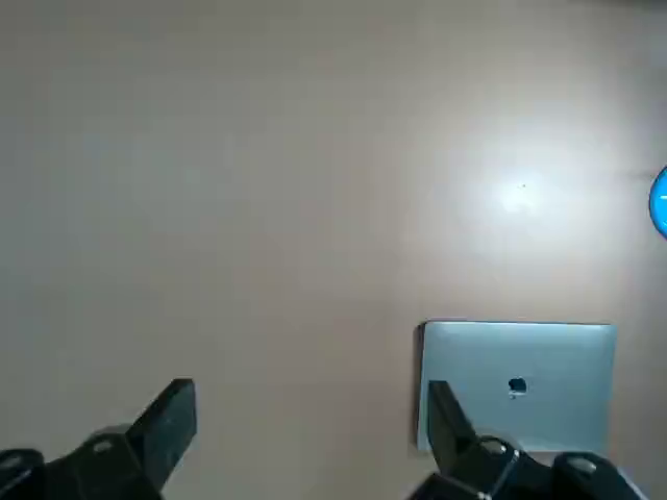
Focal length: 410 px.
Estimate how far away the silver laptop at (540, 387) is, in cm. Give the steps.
Real size ≈ 30.3 cm
Endpoints: (420, 384), (611, 389)
Size in pixels = √((611 − 420)² + (389 − 384)²) = 191 px
Depth = focal length × real size ÷ size in pixels = 410 × 30.3 ÷ 191 = 65.0 cm
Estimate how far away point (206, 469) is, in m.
0.64
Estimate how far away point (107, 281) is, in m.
0.60
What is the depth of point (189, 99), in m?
0.58
